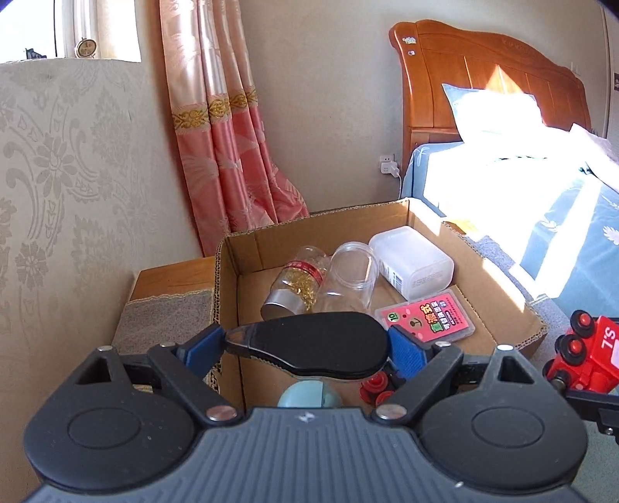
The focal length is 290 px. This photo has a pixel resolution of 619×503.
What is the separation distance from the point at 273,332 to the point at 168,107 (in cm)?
79.2

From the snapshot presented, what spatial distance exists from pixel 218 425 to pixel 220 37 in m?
0.923

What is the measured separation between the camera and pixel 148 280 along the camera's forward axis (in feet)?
1.297

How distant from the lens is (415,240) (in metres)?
0.309

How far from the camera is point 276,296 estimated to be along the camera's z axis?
26.2 cm

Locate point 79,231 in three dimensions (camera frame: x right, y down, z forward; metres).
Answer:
(-0.283, -0.036, 0.278)

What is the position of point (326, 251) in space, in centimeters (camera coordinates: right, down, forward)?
(2.8, -1.1, 37.6)

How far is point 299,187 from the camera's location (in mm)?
1406

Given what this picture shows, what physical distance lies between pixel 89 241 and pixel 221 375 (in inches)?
10.77

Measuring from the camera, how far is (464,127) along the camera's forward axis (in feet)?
3.503

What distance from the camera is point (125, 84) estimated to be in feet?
1.306

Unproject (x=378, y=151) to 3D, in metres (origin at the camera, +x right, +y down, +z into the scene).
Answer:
(0.380, -0.559, 1.385)

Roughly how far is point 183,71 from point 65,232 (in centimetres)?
54.0

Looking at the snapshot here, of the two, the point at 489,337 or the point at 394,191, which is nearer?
the point at 489,337

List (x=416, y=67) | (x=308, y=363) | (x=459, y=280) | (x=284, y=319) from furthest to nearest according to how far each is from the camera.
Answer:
(x=416, y=67) > (x=459, y=280) > (x=284, y=319) > (x=308, y=363)

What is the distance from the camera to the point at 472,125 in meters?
1.050

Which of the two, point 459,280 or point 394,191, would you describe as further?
point 394,191

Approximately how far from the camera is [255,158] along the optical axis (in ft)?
3.101

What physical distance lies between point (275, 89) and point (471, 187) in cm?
90.8

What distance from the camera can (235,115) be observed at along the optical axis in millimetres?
807

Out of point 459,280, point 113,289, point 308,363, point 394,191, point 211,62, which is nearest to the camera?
point 308,363

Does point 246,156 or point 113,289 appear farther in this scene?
point 246,156

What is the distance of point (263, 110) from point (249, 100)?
0.312 meters
